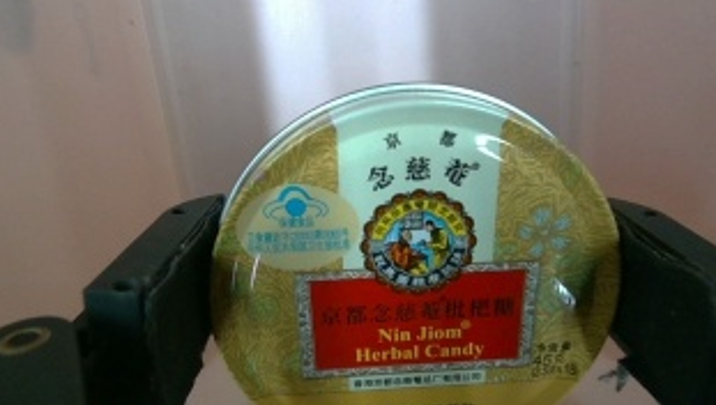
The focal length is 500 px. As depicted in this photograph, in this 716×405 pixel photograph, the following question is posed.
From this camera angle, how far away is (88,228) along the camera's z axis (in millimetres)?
184

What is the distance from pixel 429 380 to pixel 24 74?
0.17m

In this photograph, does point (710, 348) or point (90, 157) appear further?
point (90, 157)

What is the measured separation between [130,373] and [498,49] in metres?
0.15

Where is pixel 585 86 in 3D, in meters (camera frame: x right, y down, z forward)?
(0.078, -0.040, 0.169)

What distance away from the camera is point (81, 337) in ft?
0.21

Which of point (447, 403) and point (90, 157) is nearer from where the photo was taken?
point (447, 403)

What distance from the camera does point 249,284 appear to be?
0.221 ft

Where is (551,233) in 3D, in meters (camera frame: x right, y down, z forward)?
(0.027, 0.004, 0.068)

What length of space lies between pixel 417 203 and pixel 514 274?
0.057ft

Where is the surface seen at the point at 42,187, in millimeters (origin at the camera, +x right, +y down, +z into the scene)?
(-113, -5, 179)

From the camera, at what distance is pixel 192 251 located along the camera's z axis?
0.242 feet

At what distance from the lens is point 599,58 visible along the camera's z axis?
166 mm

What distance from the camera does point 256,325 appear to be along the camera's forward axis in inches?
2.71

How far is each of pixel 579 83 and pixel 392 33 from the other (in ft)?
0.22

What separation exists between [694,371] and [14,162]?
20.3 cm

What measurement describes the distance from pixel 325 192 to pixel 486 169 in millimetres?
21

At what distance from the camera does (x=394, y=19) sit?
6.36 inches

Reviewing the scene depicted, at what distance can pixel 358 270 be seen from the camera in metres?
0.07

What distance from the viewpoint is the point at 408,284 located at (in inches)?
2.66

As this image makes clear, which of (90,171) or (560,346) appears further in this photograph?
(90,171)
